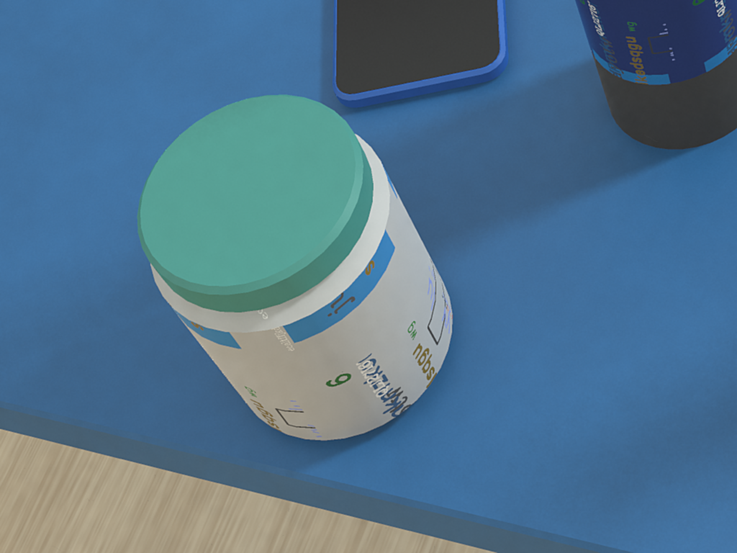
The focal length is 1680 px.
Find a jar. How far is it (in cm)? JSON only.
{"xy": [296, 266], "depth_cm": 52.9}
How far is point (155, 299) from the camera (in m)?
0.675
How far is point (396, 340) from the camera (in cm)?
57.7
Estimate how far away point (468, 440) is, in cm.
59.7
